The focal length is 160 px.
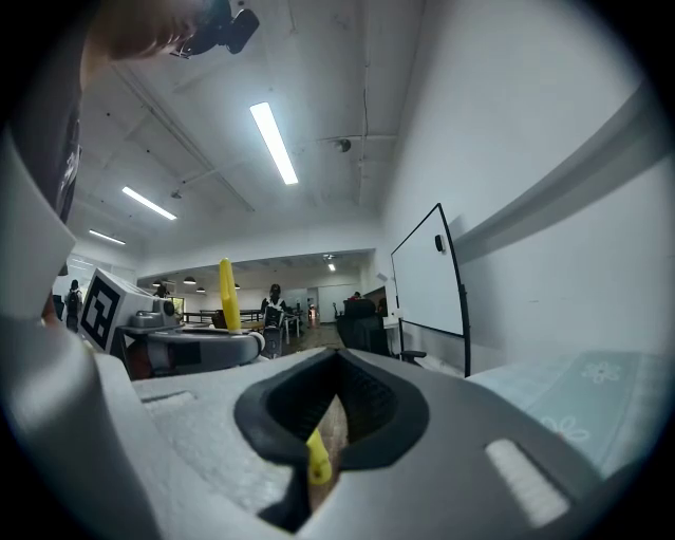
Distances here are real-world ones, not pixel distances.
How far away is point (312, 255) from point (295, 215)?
1009mm

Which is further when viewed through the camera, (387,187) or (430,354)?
(387,187)

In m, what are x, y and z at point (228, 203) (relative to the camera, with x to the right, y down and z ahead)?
(-2.612, -1.595, 3.220)

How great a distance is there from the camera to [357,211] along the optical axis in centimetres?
333.9

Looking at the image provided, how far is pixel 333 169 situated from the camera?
2470 millimetres

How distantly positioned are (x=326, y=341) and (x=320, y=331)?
32.86 inches

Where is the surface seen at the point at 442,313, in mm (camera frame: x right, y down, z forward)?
(797, 332, 1070)

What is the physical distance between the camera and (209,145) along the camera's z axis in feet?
5.348

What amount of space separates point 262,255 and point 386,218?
8.656 feet

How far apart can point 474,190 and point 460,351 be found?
137.1 centimetres

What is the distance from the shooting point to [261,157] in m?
2.106

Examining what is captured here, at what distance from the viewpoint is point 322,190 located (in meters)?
3.026

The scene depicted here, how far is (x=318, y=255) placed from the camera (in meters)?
3.297

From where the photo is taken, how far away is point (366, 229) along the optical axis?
10.688ft

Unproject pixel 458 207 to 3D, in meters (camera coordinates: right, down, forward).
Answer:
(0.891, -0.455, 0.959)

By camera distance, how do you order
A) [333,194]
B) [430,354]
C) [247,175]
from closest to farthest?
1. [430,354]
2. [247,175]
3. [333,194]

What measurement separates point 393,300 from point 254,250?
3077mm

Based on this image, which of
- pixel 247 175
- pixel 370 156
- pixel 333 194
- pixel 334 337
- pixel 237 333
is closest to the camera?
pixel 237 333

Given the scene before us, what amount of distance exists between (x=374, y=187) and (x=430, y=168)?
1723 millimetres

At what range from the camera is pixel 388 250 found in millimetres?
2965

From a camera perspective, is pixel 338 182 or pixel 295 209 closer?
pixel 338 182

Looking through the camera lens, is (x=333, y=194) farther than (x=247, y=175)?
Yes

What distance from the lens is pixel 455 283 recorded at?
0.903m
